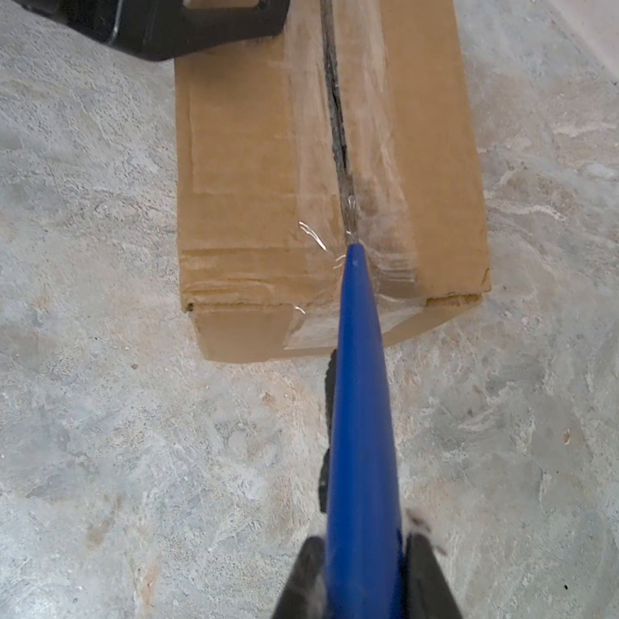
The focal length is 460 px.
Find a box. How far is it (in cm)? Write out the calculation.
Pixel: (309, 112)
Edge pixels: (176, 130), (469, 110)
Apparent size = sqrt((469 - 176)^2 + (130 - 110)^2) = 294 px
Actual size: about 12.6 cm
Distance from the camera = focal length * actual size / apparent size = 460 * 12.6 / 294 = 19.7 cm
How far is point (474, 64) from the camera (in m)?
0.425
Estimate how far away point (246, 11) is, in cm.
17.3
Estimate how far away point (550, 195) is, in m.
0.418
